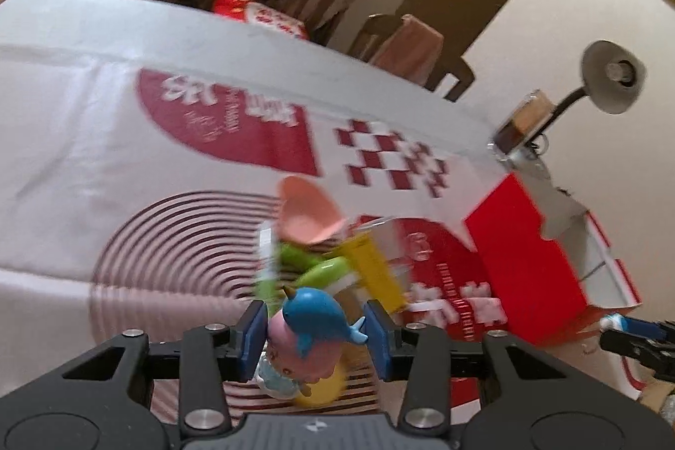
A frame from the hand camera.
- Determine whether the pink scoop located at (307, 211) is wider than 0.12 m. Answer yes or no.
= no
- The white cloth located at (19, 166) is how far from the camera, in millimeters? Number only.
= 239
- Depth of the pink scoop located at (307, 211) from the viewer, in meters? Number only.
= 0.357
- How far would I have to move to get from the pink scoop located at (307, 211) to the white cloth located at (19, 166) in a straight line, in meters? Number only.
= 0.269
